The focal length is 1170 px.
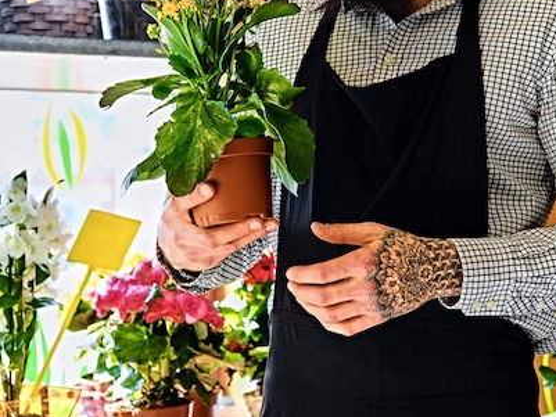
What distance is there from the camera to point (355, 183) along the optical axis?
1.74 metres

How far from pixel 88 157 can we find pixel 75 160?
0.04 m

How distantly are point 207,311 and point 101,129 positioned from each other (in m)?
0.97

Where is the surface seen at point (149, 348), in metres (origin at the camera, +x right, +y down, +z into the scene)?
(-0.25, 0.27, 2.26)

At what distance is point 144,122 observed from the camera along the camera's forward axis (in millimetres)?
3184

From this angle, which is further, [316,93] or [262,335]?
[262,335]

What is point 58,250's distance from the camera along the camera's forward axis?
206 centimetres

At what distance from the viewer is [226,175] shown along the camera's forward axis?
149 centimetres

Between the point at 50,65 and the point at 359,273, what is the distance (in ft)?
2.95

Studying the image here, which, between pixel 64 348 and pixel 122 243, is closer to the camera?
pixel 122 243

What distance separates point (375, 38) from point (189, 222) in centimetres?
48

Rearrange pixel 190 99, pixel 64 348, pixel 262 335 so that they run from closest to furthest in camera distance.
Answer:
pixel 190 99
pixel 262 335
pixel 64 348

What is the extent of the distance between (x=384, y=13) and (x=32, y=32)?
0.62m

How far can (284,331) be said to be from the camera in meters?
1.78

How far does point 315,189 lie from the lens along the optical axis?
5.78 feet

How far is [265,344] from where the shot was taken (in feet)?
8.06

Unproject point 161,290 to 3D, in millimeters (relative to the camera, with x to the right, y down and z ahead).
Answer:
(-227, 159, 2302)

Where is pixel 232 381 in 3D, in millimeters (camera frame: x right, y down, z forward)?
(-105, 397, 2702)

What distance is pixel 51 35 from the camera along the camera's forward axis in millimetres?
2015

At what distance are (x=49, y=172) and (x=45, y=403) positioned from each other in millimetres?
1149

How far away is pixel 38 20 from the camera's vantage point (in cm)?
203

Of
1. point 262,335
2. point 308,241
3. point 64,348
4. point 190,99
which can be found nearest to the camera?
point 190,99

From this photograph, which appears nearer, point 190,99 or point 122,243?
point 190,99
